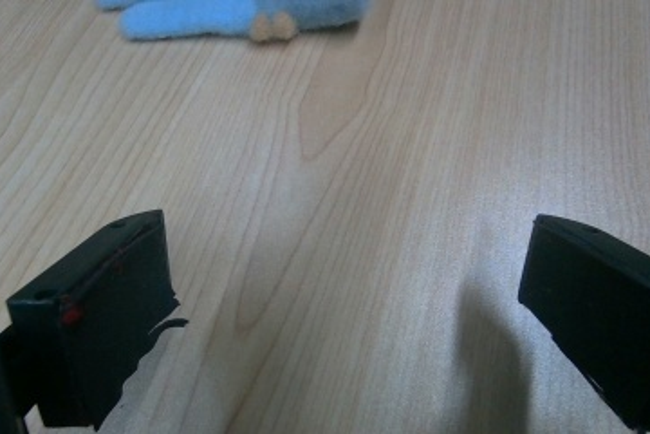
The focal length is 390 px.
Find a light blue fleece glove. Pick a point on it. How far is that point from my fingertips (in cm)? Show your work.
Where the fingertips would meet: at (342, 243), depth ≈ 11.4 cm
Light blue fleece glove: at (264, 20), depth ≈ 15.6 cm
Ahead = object depth - fingertip depth = 15.6 - 11.4 = 4.2 cm
Right of the fingertips ≈ -2.7 cm
Down from the fingertips ≈ -8.6 cm
Total distance = √(ahead² + right² + down²) = √(4.2² + (-2.7)² + (-8.6)²) = 9.9 cm
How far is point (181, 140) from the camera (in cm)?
14.1
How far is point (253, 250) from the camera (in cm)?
11.9
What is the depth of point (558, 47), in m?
0.15
